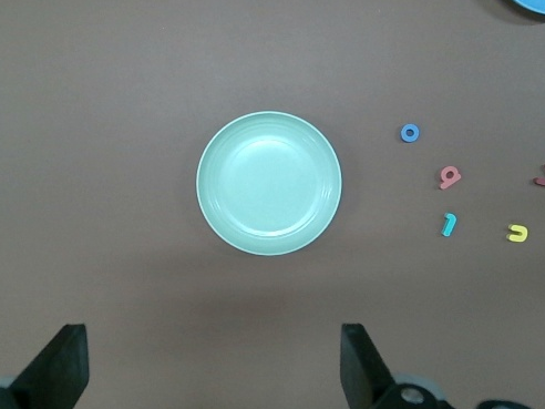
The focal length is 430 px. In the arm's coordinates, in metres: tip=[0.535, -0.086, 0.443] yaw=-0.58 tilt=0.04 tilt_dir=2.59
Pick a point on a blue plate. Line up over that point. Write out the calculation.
Blue plate: at (269, 182)
Where the gripper would land: (247, 187)
Gap right in the picture ~ 0.030 m
Gap up in the picture ~ 0.007 m
Picture right, in the arm's axes = (cos(yaw), sin(yaw)) = (cos(-0.58), sin(-0.58)) = (0.836, -0.548)
Picture up, in the arm's axes = (-sin(yaw), cos(yaw)) = (0.548, 0.836)
Move = gap right * picture right + gap up * picture up = 0.030 * (0.836, -0.548) + 0.007 * (0.548, 0.836) = (0.029, -0.011) m
Goal = tip + move = (0.535, -0.086) + (0.029, -0.011) = (0.564, -0.097) m
Length of the move = sqrt(0.029**2 + (-0.011)**2) = 0.031 m
Lined up to begin with (within 0.02 m)? 0.031 >= 0.02, so no
